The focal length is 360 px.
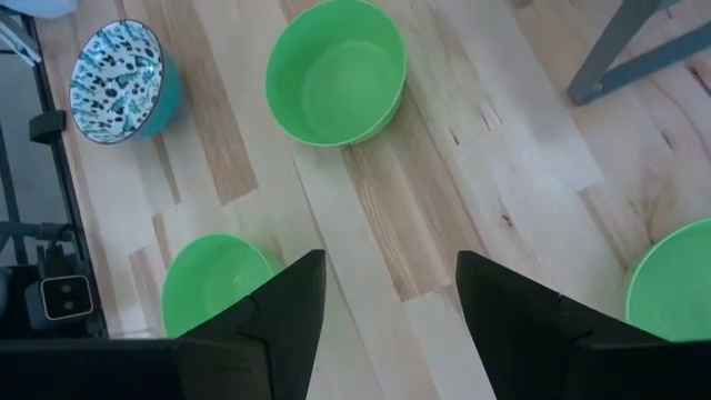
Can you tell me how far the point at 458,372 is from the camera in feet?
0.902

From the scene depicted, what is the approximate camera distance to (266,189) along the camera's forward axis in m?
0.343

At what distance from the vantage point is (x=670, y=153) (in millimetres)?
245

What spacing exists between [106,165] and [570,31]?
1.584 feet

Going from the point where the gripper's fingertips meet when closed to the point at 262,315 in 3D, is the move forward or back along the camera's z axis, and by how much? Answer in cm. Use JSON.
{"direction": "back", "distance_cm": 4.3}

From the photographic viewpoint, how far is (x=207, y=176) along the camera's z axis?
36.6 centimetres

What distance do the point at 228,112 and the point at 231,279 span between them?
0.167 meters

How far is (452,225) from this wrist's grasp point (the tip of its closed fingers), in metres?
0.189

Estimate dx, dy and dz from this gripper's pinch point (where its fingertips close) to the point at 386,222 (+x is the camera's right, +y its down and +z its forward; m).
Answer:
(0.013, -0.003, 0.194)

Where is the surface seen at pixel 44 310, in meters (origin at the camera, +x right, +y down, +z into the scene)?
(-0.307, 0.104, 0.349)

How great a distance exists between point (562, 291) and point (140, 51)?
448 mm

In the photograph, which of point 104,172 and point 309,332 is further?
point 104,172

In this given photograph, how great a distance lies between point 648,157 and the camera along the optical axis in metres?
0.249

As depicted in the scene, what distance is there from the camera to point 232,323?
0.063 m

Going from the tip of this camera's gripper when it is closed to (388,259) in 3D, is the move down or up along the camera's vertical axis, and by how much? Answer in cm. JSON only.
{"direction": "down", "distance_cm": 2.7}

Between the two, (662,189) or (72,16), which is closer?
(662,189)

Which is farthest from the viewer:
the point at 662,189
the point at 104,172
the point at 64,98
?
the point at 64,98

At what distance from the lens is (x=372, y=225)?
1.007 feet

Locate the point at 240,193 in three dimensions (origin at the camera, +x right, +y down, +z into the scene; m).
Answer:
(-0.115, -0.010, 0.351)

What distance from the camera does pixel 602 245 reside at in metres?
0.253

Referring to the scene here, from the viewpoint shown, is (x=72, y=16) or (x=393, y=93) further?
(x=72, y=16)

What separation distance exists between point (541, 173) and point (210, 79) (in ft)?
1.083

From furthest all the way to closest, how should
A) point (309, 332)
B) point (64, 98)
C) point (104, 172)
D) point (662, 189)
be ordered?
1. point (64, 98)
2. point (104, 172)
3. point (662, 189)
4. point (309, 332)

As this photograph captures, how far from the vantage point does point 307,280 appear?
0.084 meters

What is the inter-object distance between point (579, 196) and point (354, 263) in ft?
0.591

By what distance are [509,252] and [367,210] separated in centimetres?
11.8

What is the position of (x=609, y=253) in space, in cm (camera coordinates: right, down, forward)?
(17.7, 3.5, 25.1)
